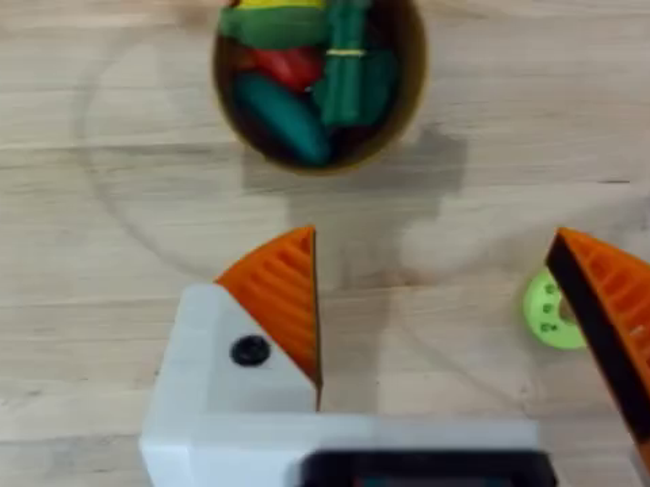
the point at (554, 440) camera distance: 51.7 centimetres.
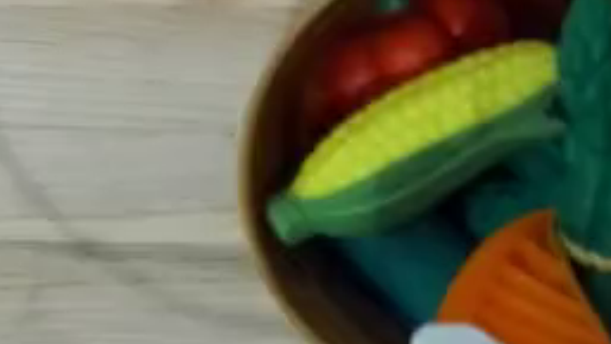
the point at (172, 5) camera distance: 32.8 centimetres.
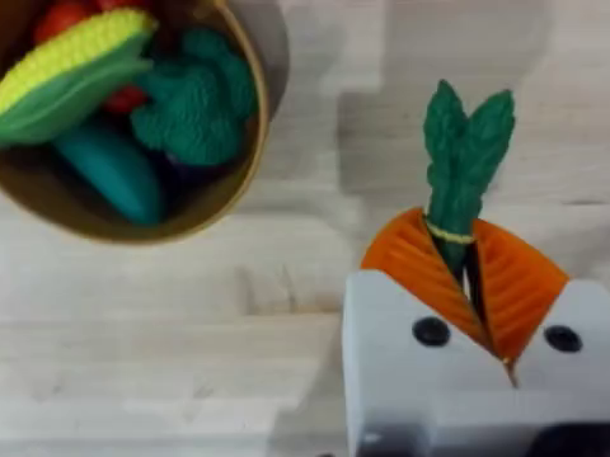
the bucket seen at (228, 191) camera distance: 23.5 centimetres.
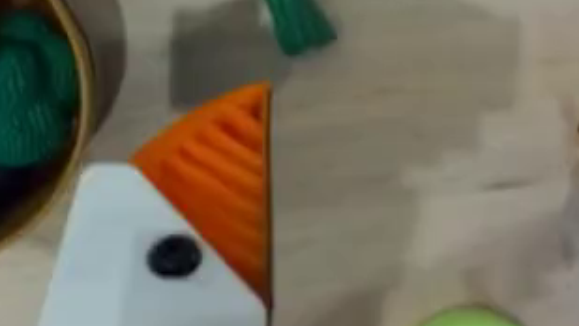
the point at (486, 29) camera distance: 36.6 centimetres.
